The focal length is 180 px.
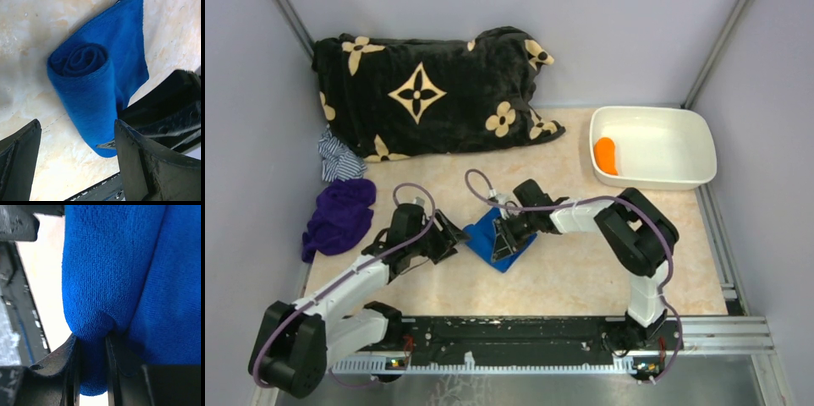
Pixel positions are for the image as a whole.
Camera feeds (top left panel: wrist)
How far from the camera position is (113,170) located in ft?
1.324

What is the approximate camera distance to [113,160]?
375 millimetres

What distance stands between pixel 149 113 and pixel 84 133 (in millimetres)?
83

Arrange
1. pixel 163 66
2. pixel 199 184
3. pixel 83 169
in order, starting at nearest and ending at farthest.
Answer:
pixel 199 184
pixel 83 169
pixel 163 66

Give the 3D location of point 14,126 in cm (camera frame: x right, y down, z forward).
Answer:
(-8.0, 2.4, 15.9)

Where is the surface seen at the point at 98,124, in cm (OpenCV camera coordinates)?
(-0.2, 2.5, 18.9)

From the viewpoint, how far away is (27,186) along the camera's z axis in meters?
0.104

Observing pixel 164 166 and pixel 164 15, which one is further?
pixel 164 15

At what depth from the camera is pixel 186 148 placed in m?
0.205

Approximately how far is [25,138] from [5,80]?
6.2cm

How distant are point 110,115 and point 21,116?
88 millimetres

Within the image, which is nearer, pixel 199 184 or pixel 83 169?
pixel 199 184

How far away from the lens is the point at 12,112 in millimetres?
153

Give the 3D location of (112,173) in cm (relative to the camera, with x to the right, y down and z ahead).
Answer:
(2.6, 16.1, 40.5)

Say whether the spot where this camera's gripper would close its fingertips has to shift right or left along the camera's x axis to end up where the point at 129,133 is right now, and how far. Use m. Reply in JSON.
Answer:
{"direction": "right", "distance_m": 0.037}

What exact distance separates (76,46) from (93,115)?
68mm

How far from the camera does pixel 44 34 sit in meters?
0.149

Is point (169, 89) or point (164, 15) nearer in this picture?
point (169, 89)

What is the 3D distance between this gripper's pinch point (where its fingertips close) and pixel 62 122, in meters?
0.068

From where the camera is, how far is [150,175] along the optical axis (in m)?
0.080

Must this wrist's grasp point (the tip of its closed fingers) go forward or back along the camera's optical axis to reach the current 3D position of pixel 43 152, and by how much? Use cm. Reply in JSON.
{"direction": "forward", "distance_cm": 5.6}

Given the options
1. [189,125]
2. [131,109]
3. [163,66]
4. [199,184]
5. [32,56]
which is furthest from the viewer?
[163,66]

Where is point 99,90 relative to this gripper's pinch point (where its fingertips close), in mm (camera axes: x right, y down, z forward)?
(19, -28, 12)

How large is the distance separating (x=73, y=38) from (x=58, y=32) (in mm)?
15

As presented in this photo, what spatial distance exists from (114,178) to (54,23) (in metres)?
0.368

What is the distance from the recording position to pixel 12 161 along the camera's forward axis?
78 millimetres

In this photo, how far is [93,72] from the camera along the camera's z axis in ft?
0.493
